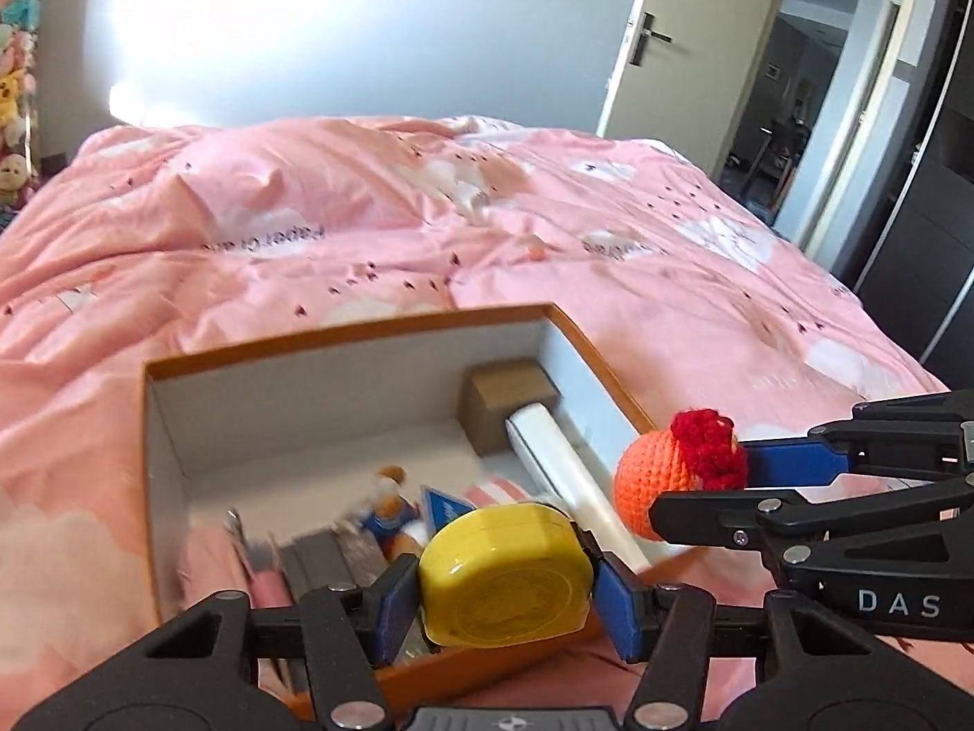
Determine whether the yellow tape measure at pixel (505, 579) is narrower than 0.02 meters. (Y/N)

N

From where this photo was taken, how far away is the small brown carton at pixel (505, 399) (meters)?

~0.381 meters

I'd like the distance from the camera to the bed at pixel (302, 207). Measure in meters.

~0.595 meters

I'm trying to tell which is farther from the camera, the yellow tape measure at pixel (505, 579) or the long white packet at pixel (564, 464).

the long white packet

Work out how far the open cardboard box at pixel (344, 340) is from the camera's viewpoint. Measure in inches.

~12.6 inches

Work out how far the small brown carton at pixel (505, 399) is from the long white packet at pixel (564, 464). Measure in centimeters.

~6.7 centimeters

